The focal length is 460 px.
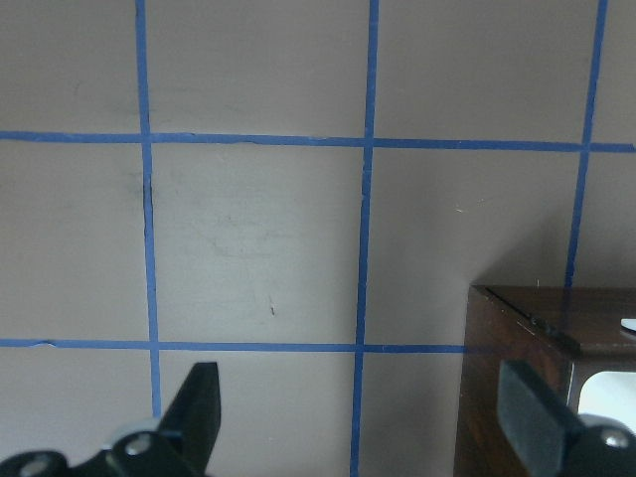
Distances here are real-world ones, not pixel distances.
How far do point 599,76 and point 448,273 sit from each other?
0.271m

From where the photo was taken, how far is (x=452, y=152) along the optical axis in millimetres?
508

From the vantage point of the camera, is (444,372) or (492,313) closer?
(492,313)

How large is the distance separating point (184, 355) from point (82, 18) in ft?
1.257

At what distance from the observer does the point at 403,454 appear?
56.0 centimetres

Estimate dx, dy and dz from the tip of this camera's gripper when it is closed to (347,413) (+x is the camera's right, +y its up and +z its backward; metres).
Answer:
(0.018, -0.153, -0.390)

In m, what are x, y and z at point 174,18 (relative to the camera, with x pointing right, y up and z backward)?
(-0.156, 0.231, -0.483)

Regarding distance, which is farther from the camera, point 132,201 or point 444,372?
point 444,372

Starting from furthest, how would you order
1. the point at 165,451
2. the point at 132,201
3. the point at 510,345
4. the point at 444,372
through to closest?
the point at 444,372 > the point at 132,201 > the point at 510,345 > the point at 165,451

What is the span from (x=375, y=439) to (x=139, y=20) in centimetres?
54.4

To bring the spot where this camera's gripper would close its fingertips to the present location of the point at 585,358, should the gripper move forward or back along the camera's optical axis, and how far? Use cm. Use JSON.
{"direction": "forward", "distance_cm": 19.3}

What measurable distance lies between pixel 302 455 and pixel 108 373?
25.0 centimetres

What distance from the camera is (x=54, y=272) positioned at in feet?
1.701

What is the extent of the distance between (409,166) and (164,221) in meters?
0.280

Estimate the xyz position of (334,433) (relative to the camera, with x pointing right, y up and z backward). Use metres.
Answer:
(0.015, -0.237, -0.554)

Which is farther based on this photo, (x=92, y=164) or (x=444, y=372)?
(x=444, y=372)

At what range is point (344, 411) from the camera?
0.550 metres

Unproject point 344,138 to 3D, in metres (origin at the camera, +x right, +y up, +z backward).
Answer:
(0.024, 0.108, -0.504)

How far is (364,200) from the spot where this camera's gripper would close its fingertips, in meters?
0.370

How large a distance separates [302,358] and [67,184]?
32.8 centimetres

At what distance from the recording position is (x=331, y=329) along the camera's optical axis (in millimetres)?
535

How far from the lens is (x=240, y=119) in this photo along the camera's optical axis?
0.499 meters

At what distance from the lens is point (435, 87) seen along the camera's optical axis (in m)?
0.498

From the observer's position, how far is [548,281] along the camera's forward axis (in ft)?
1.746

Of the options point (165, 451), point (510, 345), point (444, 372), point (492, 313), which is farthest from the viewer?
point (444, 372)

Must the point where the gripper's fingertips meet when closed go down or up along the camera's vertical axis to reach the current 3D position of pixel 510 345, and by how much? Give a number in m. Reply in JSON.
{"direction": "down", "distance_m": 0.046}

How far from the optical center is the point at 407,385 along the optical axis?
54.7cm
